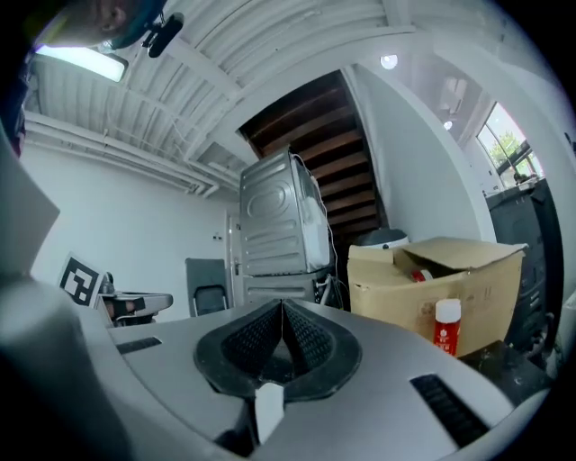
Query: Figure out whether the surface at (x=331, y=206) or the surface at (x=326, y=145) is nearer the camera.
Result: The surface at (x=326, y=145).
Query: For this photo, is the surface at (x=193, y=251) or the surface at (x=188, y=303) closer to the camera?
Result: The surface at (x=188, y=303).
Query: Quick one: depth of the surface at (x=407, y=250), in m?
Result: 0.55 m.
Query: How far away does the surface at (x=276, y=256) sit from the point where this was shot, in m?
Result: 0.76 m.
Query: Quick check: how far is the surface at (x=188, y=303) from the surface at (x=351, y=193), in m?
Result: 2.69 m.
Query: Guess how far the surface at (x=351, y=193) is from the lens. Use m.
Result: 1.80 m.
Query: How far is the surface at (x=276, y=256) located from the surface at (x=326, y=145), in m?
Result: 1.36 m.
